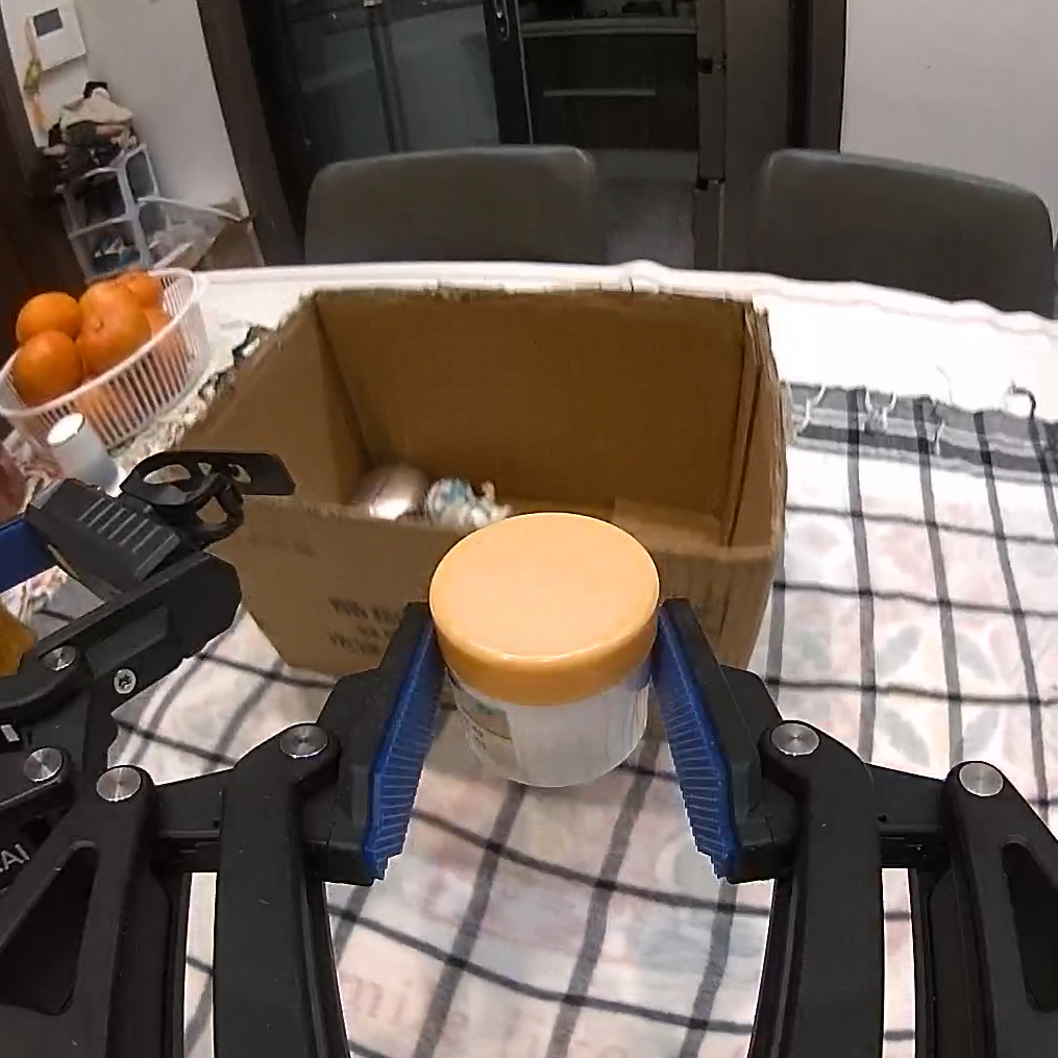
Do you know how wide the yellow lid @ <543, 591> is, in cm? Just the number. 3.8
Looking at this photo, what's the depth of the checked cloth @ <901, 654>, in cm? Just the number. 29.2
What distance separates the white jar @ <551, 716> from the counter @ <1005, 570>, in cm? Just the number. 35.5
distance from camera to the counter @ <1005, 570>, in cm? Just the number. 31.6
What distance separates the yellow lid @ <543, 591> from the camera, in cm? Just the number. 10.8
